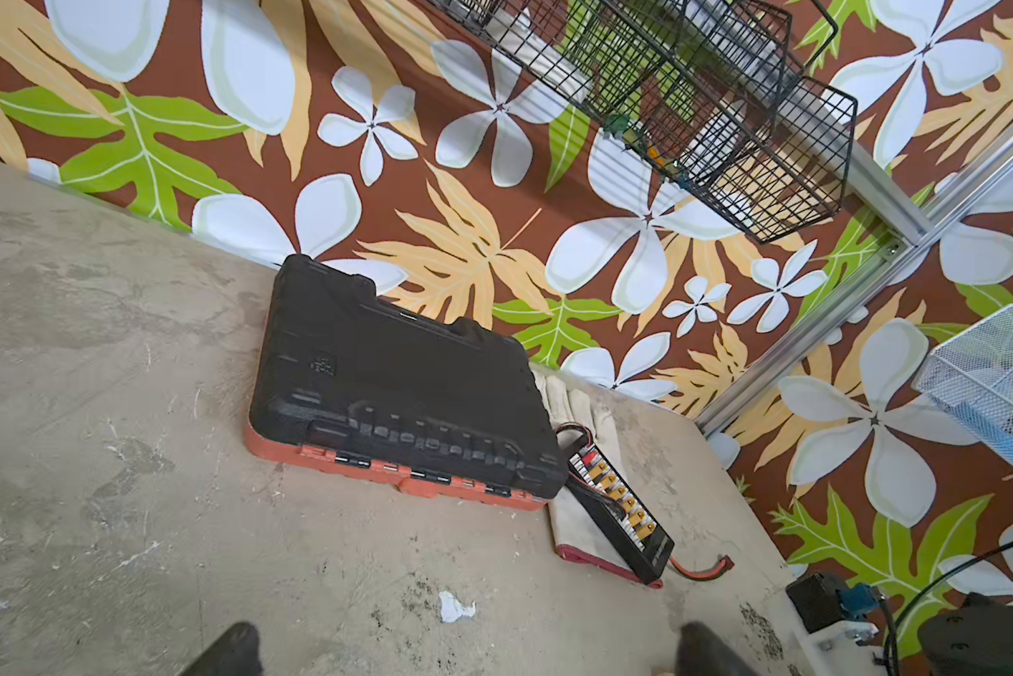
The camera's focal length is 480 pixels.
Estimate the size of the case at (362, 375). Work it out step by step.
Actual span ≈ 25.7 cm
Opposite edges: (261, 351), (549, 420)
Span in pixels = √((549 − 261)² + (420 − 351)²) = 296 px
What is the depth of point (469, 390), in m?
0.427
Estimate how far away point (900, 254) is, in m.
0.679
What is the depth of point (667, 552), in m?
0.480
